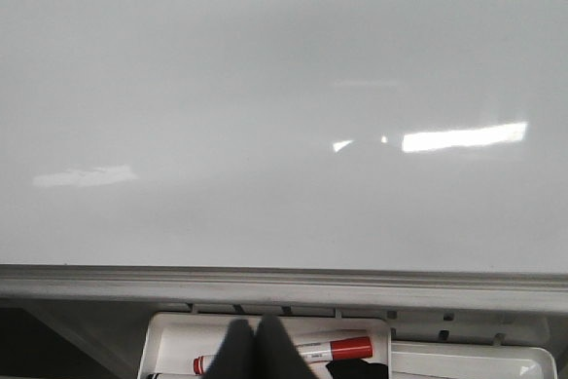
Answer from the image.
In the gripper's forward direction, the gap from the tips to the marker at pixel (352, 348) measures 20.7 cm.
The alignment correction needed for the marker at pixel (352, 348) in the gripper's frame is 7.2 cm to the right and 14.5 cm down.
